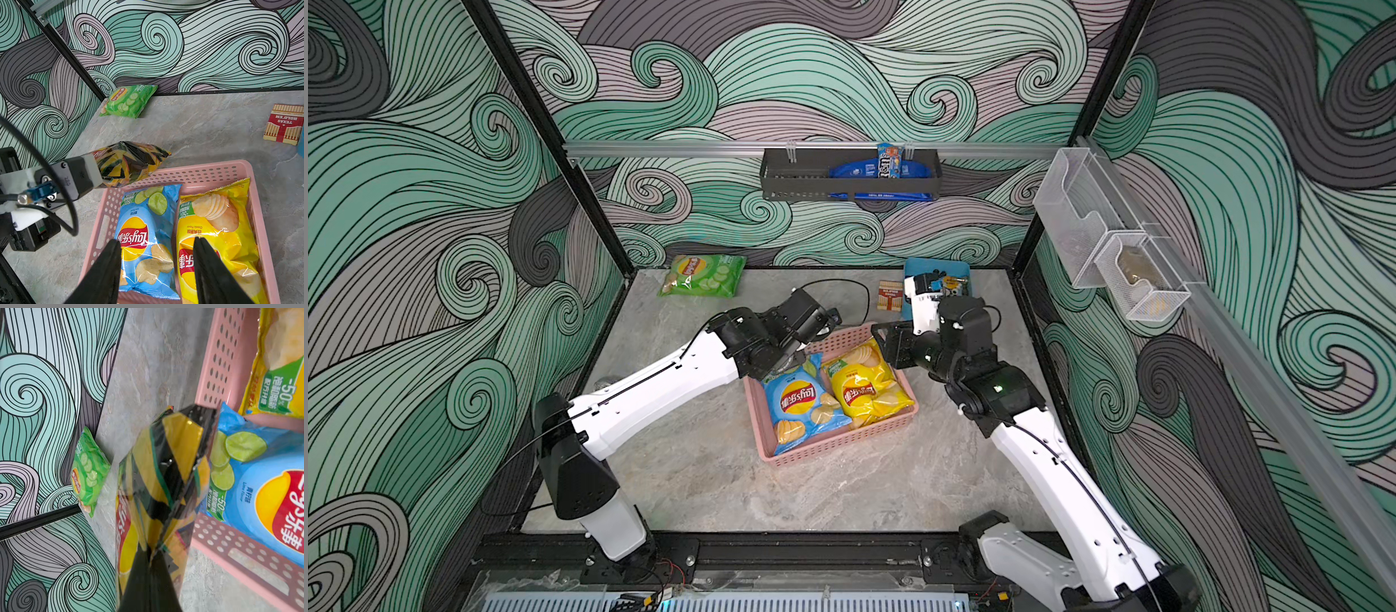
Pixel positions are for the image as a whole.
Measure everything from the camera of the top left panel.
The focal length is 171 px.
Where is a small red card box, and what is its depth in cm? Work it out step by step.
Pixel: (285, 123)
Endpoints: (280, 142), (289, 104)
Apparent span = √((289 − 280)² + (142 − 104)²) = 39 px
Actual span ≈ 9.5 cm
Distance = focal length × actual span ÷ apparent span = 171 × 9.5 ÷ 39 = 41.7 cm
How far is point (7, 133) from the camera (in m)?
0.630
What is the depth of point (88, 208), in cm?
52.5
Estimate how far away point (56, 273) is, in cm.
47.2
